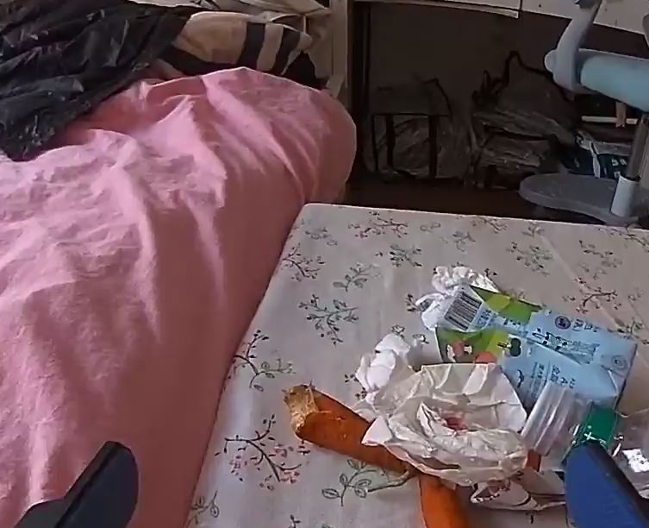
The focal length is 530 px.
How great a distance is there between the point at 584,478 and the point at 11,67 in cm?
90.9

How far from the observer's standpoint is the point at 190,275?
0.393 meters

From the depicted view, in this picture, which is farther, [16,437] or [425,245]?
[425,245]

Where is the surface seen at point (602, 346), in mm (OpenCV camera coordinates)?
(164, 47, 280)

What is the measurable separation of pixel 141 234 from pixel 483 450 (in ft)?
0.980

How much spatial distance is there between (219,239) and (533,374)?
26.7 centimetres

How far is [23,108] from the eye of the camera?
1.921 ft

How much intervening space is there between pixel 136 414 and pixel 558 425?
23.2 centimetres

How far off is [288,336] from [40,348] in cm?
17.5

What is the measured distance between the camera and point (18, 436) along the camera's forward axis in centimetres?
23.9

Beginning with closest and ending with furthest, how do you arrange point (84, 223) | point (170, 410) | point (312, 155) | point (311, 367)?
point (170, 410) < point (311, 367) < point (84, 223) < point (312, 155)

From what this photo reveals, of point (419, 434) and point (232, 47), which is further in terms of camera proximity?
point (232, 47)

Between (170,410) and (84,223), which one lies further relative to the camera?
(84,223)

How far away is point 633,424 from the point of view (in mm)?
248

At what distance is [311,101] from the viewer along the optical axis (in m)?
0.737

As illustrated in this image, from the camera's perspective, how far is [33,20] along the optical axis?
82.8 cm

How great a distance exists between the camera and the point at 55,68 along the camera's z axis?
27.35 inches

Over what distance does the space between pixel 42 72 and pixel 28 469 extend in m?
0.679

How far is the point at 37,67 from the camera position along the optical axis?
70.1cm

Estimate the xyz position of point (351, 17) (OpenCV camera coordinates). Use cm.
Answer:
(5.9, -59.7, 118.9)

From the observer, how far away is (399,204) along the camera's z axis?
1494 millimetres

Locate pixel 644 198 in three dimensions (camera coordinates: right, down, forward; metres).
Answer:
(0.714, -0.159, 1.032)

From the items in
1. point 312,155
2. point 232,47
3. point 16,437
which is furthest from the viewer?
point 232,47
